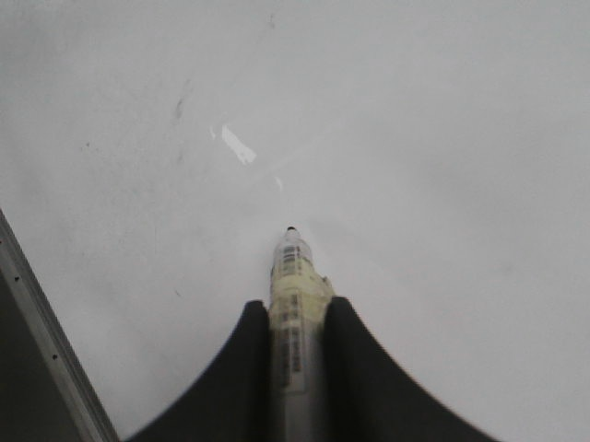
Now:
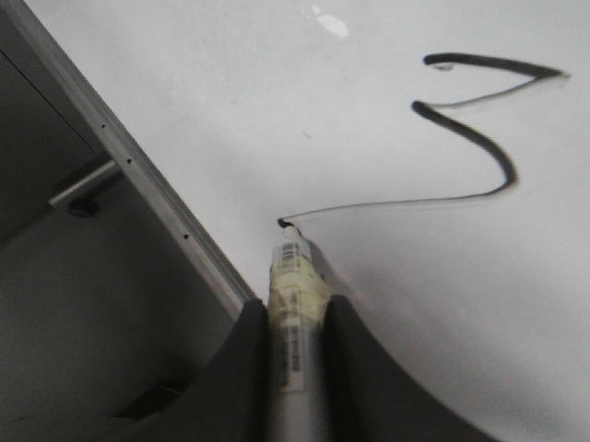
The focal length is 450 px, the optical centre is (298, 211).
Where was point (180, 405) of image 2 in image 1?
on the gripper
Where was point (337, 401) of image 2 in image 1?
on the gripper
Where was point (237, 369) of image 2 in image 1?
on the gripper
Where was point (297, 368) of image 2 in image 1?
moved
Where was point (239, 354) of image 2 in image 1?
on the gripper
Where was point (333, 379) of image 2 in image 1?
on the gripper
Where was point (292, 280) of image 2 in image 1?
moved
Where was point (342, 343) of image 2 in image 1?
on the gripper
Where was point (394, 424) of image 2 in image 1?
on the gripper
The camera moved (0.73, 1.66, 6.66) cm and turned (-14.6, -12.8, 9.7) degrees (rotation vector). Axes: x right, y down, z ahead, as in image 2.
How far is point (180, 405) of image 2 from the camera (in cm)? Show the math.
In image 1: it moves with the camera, so can't triangulate
Depth by eye ≈ 7.2 cm
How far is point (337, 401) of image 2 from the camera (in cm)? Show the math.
In image 1: it moves with the camera, so can't triangulate
Depth by eye ≈ 9.1 cm
